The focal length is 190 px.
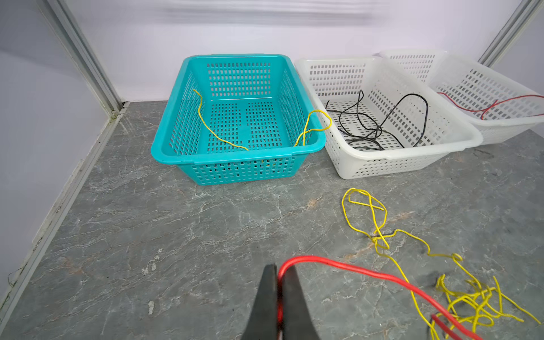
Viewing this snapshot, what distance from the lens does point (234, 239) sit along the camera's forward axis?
30.5cm

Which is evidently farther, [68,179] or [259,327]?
[68,179]

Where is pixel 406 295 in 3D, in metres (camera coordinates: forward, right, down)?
(0.267, 0.182, 0.167)

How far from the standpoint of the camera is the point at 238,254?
29.1 cm

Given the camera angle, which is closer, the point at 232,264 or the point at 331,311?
the point at 331,311

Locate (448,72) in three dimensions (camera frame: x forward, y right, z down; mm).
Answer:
(599, 541, -278)

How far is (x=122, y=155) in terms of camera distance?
1.328 feet

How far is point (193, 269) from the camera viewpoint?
27.6 cm

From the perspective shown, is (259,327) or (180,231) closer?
(259,327)

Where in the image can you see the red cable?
(353, 269)

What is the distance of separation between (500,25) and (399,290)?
33.35 inches

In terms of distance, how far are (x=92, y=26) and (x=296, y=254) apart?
0.633 m

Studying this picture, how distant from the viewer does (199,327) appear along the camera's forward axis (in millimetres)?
236

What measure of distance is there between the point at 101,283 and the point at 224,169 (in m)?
0.217

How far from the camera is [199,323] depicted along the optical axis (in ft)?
0.781

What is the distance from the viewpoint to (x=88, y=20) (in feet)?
1.399

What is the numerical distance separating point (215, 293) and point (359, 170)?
298 mm

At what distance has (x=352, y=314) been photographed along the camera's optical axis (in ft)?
0.823
